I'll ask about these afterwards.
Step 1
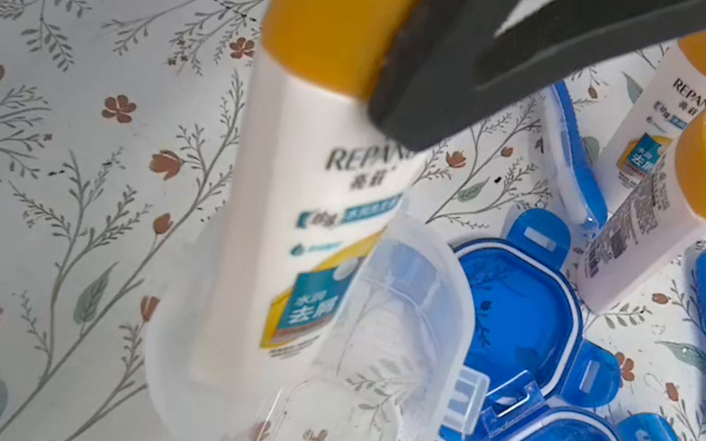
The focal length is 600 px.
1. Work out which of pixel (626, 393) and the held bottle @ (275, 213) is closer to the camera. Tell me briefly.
The held bottle @ (275, 213).
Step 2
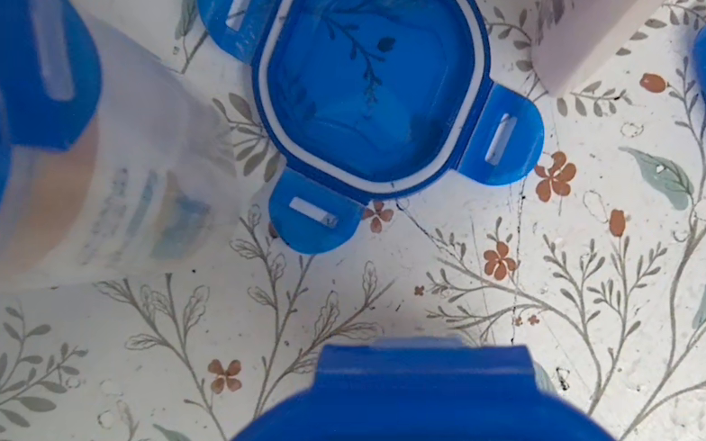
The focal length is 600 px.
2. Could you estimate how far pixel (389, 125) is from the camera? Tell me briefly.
The depth is 23.2cm.
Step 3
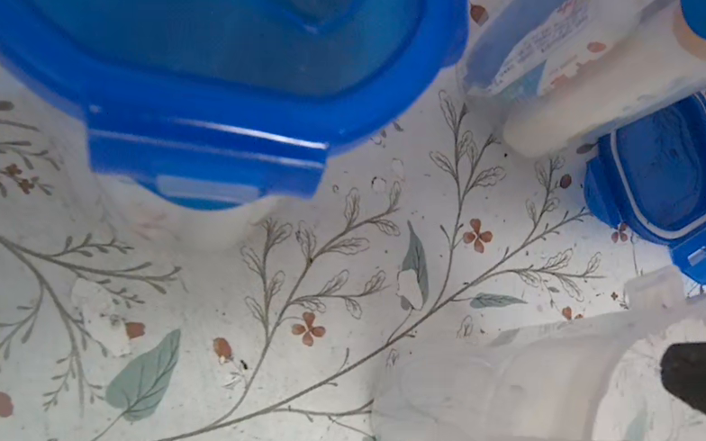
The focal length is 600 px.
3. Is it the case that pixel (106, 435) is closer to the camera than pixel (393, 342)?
yes
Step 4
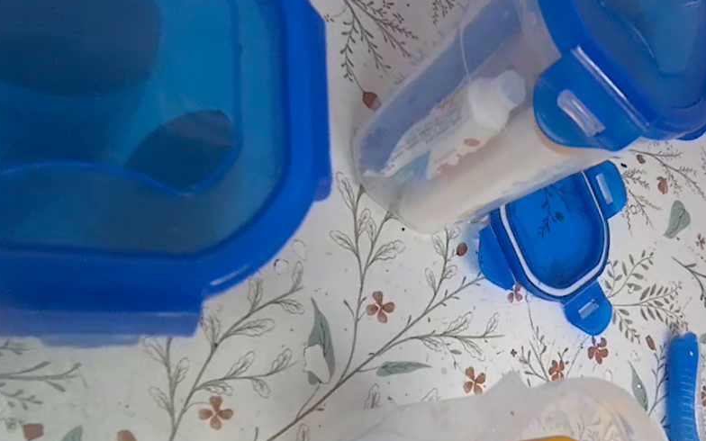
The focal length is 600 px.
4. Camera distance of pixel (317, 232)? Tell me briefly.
Around 27.7cm.
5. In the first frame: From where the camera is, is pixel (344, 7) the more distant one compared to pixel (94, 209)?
no
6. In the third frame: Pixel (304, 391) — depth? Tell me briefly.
Maybe 23.1cm.
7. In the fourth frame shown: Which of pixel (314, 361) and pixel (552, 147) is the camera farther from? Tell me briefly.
It would be pixel (314, 361).
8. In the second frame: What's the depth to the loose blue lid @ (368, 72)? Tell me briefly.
It's 23.3cm away.
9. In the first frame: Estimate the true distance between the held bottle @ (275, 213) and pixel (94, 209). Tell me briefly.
Straight line: 22.4cm.
